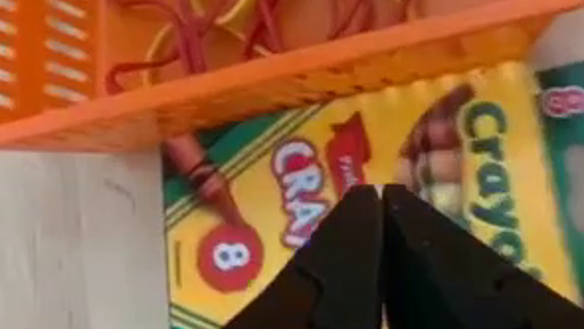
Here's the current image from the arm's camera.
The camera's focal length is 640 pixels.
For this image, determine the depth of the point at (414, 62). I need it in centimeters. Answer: 13.4 centimeters from the camera.
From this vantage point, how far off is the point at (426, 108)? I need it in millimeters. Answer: Around 151 millimeters.
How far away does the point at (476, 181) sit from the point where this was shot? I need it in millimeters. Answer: About 145 millimeters from the camera.
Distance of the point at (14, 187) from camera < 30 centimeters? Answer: Yes.
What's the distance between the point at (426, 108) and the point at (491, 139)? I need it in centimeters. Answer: 1.7 centimeters
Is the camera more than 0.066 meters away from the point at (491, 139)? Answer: Yes.
